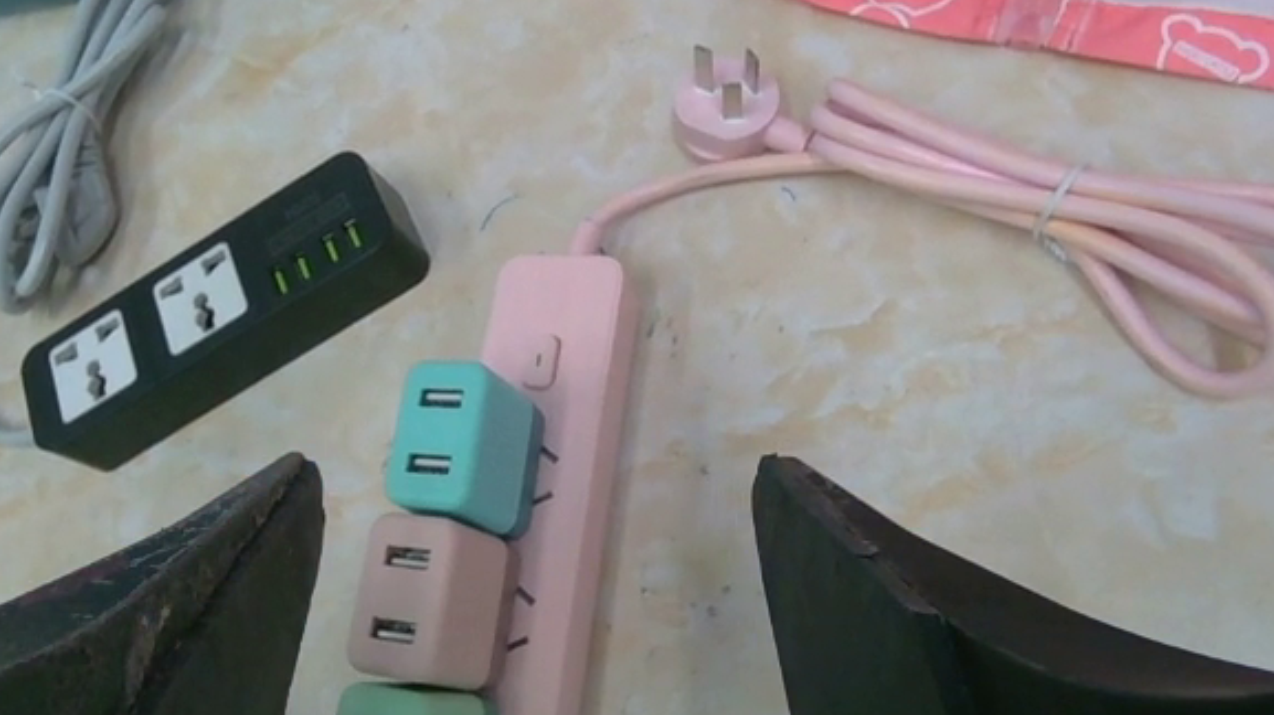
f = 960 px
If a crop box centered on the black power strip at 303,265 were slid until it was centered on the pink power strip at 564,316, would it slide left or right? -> right
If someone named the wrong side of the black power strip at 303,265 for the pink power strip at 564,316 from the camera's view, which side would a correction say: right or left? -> right
